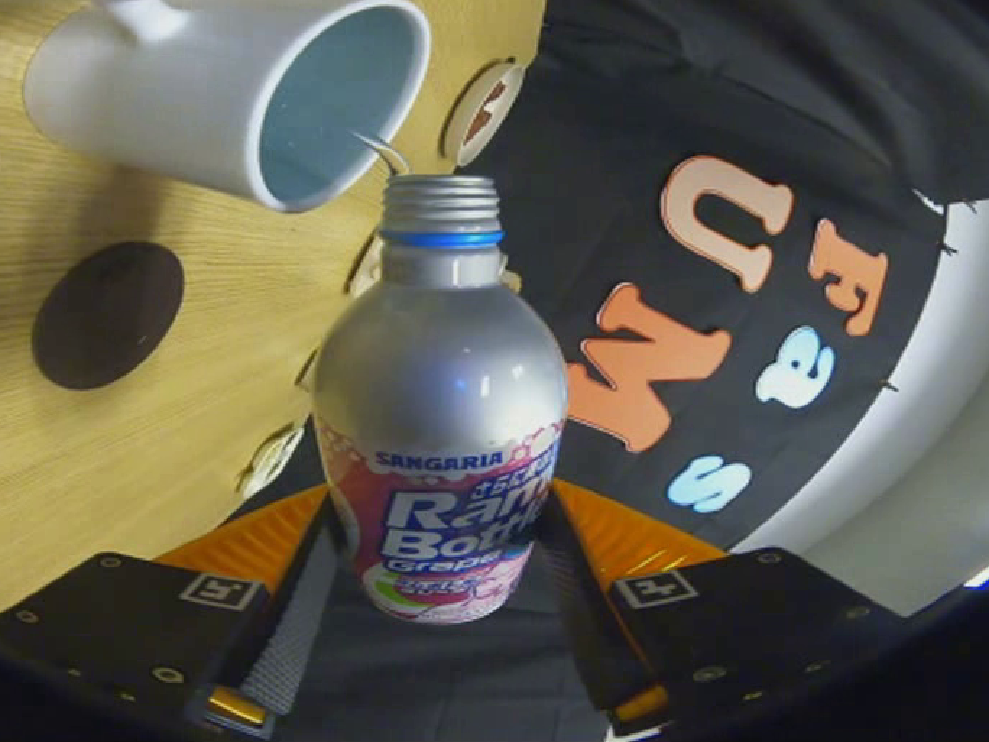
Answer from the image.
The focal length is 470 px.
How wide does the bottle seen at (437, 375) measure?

0.061 m

